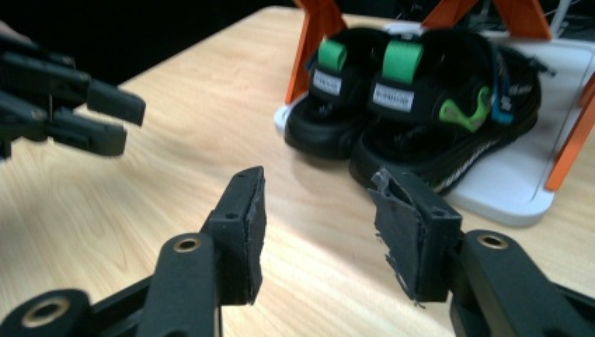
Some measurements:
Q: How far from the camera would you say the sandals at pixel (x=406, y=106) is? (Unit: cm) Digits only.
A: 19.5
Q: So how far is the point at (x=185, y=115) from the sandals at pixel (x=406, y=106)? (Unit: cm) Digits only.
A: 27.6
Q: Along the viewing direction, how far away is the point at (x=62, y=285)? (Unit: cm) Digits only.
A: 23.0
